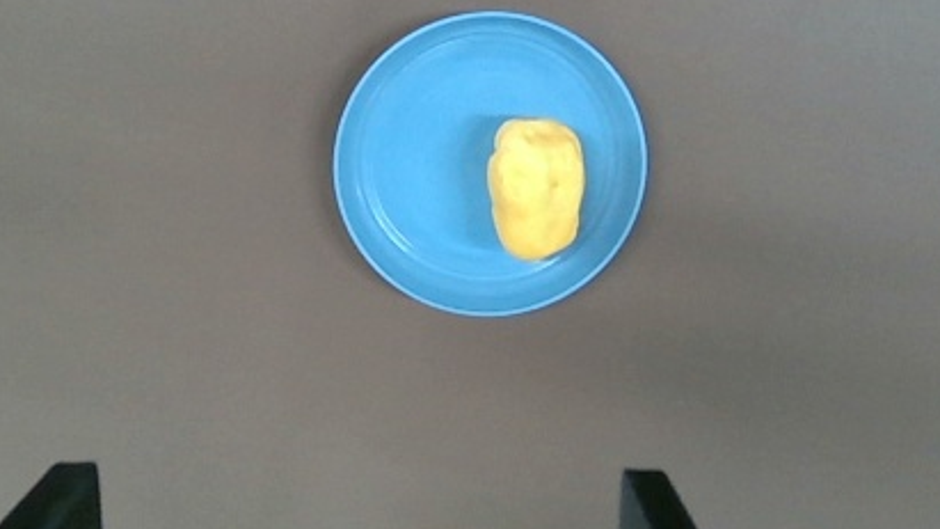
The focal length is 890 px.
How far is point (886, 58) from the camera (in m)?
0.563
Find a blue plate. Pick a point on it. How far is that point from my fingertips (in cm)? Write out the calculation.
Where the fingertips would meet: at (368, 489), depth ≈ 16.4 cm
Blue plate: at (424, 115), depth ≈ 57.0 cm
Ahead = object depth − fingertip depth = 57.0 − 16.4 = 40.6 cm
Right of the fingertips ≈ 0.9 cm
Down from the fingertips ≈ -9.2 cm
Straight-line distance = √(ahead² + right² + down²) = √(40.6² + 0.9² + (-9.2)²) = 41.6 cm
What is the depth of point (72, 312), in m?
0.609
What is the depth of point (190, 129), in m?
0.579
